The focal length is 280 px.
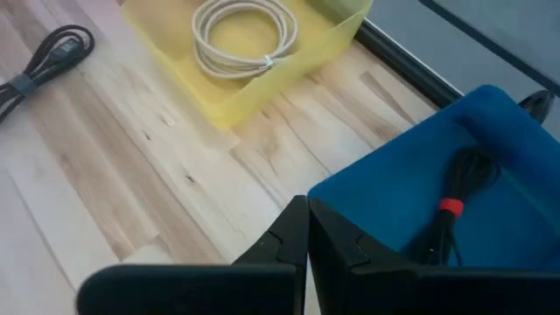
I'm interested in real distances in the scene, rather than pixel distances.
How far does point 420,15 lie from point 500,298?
199.1 cm

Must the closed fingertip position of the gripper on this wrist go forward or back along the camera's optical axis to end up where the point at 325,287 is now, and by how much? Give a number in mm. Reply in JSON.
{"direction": "back", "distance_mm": 32}

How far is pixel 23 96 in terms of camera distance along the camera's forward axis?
1.108ft

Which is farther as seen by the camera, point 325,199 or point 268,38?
point 268,38

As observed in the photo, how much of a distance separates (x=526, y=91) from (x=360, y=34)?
5.171 ft

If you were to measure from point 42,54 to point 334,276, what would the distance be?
0.448m

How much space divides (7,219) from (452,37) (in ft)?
6.407

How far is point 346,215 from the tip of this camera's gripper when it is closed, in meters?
0.211

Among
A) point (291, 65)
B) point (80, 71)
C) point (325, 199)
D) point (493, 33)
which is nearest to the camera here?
point (325, 199)

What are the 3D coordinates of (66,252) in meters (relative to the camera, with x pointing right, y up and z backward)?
(-0.215, -0.093, -0.280)

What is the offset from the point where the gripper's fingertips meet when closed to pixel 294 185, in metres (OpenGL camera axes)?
(0.004, -0.011, -0.210)

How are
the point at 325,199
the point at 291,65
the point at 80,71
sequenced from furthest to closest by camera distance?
1. the point at 80,71
2. the point at 291,65
3. the point at 325,199

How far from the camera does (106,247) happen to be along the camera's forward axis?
0.932 feet

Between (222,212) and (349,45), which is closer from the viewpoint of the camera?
(222,212)

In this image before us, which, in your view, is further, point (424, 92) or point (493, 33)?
point (493, 33)

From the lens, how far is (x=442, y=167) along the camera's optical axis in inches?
13.14

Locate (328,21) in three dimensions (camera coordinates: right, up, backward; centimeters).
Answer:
(6.9, 20.2, -41.4)

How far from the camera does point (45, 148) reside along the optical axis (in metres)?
0.323

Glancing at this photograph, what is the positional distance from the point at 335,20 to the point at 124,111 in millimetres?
312

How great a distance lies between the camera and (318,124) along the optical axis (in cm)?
35.2

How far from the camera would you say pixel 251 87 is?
0.298 metres

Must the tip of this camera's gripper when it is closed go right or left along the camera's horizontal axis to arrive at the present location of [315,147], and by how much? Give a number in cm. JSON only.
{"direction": "right", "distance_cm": 3.0}

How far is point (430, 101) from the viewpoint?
0.371 m

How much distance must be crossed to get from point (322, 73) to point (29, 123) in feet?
1.196

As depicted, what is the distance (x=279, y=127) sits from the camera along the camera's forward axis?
1.140 feet

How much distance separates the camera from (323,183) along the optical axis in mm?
251

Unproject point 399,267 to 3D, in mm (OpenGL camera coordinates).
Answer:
(24, -22, -57)
